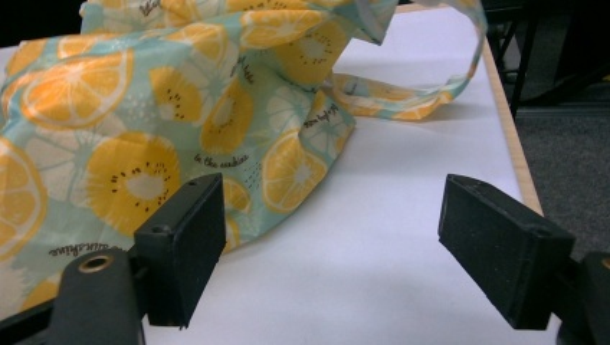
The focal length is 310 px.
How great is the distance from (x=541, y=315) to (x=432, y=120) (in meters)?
0.190

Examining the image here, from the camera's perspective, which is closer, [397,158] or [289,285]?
[289,285]

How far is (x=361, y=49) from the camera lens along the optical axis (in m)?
0.344

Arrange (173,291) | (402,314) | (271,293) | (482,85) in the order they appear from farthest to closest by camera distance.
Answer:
(482,85), (271,293), (402,314), (173,291)

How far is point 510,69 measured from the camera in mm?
1348

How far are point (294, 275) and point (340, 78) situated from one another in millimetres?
188

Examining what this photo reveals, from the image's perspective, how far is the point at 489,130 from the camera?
220mm

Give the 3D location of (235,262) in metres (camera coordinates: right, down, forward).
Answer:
(-0.042, 0.055, 0.190)

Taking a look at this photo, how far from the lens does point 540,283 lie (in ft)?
0.225

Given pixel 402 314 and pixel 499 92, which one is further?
pixel 499 92

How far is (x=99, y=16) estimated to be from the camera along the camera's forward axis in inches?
8.80

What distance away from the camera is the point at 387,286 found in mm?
160

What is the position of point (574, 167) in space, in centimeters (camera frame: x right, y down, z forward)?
(96.4, -1.7, 110.6)

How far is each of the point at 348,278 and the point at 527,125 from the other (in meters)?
1.457

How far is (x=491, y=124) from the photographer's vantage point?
0.223 meters

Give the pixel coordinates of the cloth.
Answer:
(144,135)

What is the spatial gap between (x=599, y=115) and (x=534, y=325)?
1.646 meters

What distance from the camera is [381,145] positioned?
9.18 inches
